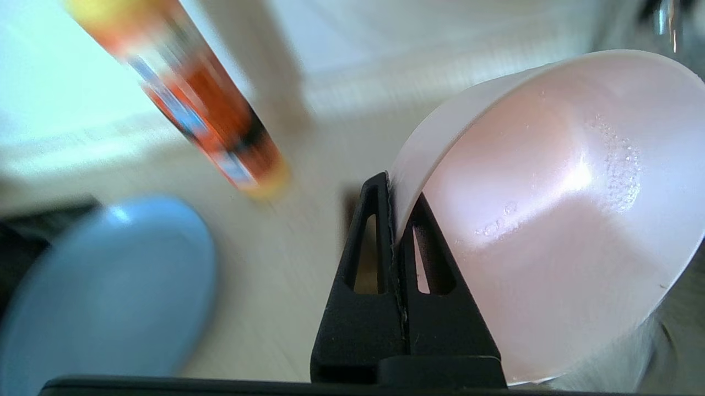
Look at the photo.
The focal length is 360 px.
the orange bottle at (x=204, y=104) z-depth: 26.4cm.
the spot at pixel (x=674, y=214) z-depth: 15.3cm.
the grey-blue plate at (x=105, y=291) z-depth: 33.7cm.
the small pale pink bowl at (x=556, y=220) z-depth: 17.6cm.
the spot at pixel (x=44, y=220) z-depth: 42.8cm.
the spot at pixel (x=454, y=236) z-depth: 17.8cm.
